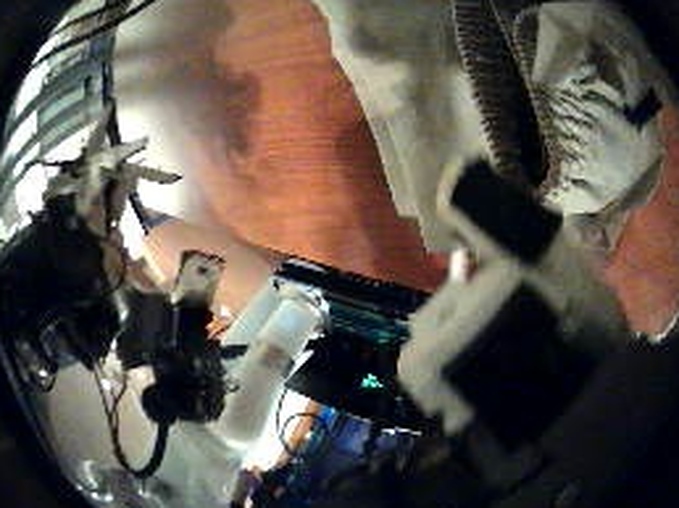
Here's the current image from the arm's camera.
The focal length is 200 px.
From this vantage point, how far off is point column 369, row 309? 360 millimetres
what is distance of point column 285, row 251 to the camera 263 millimetres
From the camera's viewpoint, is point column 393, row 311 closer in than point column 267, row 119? no
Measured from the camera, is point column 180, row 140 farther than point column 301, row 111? yes
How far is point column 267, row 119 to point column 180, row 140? 185 millimetres
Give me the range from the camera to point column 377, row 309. 354 millimetres
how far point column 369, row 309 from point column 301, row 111 324 millimetres
